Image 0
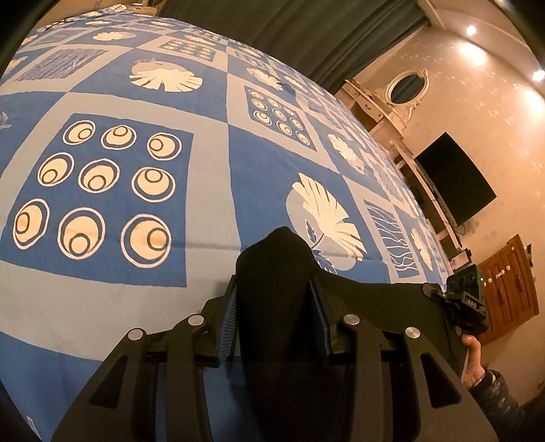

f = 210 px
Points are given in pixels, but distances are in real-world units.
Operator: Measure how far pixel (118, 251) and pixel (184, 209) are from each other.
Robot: 0.059 m.
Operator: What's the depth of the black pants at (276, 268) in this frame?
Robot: 0.113 m.
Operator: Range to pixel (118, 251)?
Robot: 0.099 m.
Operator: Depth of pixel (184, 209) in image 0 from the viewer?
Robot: 0.142 m.
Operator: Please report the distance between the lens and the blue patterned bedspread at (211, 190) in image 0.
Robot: 0.169 m.
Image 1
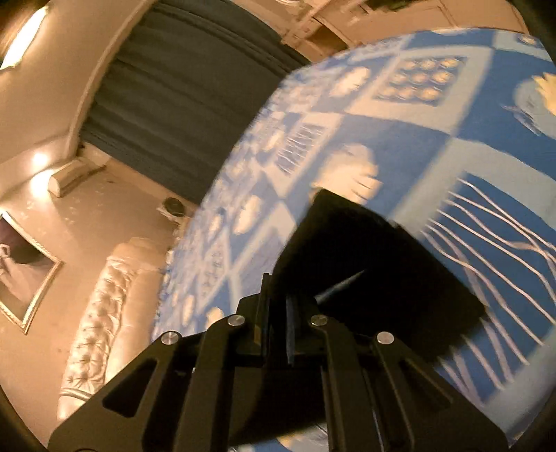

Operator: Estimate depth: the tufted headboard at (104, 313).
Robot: 1.081 m.
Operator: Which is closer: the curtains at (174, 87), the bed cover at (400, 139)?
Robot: The bed cover.
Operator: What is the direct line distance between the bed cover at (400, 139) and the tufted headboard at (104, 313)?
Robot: 1.829 m.
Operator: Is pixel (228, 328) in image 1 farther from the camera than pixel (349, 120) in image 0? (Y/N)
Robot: N.
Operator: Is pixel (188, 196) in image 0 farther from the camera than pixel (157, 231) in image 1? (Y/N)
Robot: N.
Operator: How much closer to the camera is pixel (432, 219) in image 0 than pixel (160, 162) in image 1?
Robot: 1.199 m.
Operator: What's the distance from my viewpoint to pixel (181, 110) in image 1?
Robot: 2.389 m.
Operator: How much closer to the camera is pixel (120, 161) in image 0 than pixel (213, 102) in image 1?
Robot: 2.302 m.
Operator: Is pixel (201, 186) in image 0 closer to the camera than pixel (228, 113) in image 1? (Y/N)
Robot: Y.
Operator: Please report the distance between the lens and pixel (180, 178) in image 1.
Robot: 2.855 m.
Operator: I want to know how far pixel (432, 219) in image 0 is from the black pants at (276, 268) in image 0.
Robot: 1.974 m.
